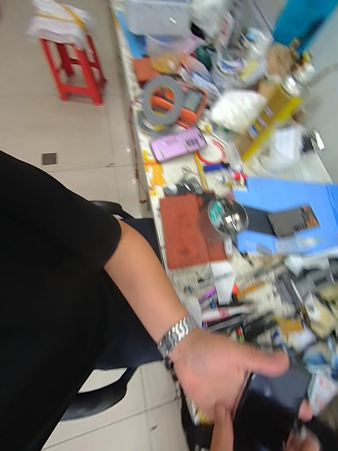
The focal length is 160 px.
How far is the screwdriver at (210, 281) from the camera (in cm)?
37.4
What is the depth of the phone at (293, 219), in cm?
42.7
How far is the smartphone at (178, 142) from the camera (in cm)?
46.8
